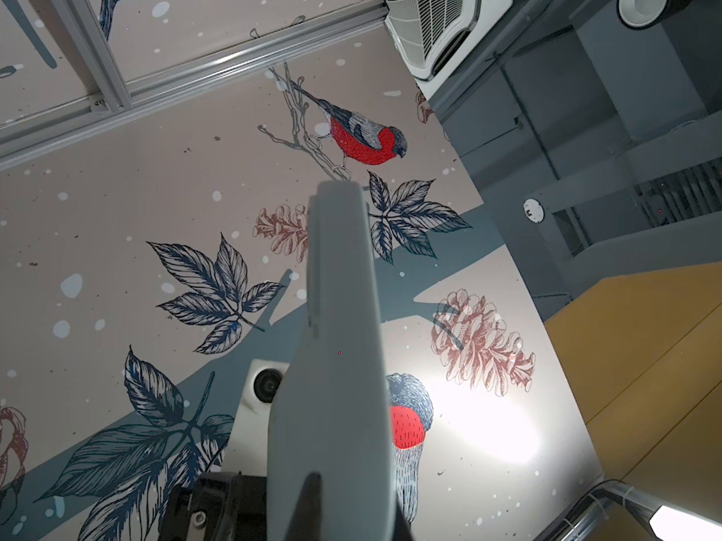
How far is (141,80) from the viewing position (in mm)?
640

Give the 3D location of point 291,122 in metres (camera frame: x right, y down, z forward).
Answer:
(-0.131, -0.257, 0.731)

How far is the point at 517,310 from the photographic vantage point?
0.804 m

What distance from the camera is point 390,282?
73.6 centimetres

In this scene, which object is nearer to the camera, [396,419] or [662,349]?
[396,419]

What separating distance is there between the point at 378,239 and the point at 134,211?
1.357 feet

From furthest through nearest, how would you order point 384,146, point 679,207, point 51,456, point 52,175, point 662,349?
point 679,207, point 662,349, point 384,146, point 52,175, point 51,456

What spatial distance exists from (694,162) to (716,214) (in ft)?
0.926

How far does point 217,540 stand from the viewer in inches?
7.14

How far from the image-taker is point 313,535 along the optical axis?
0.072m

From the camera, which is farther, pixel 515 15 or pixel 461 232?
pixel 515 15

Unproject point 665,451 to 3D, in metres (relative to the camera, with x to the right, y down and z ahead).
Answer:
(0.735, 0.411, 1.019)

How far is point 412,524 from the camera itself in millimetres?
715

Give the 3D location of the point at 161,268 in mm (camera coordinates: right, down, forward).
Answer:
(-322, -4, 633)

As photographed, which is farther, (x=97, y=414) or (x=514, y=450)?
(x=514, y=450)

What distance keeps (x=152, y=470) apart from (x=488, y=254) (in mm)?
671

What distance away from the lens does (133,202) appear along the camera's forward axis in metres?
0.636

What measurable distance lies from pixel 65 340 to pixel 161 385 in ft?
0.501

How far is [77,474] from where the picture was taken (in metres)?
0.573

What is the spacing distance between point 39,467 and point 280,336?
379mm

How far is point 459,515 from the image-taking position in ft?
2.448

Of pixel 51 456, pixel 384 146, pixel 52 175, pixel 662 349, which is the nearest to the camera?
pixel 51 456

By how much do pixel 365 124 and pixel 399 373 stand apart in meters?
0.442
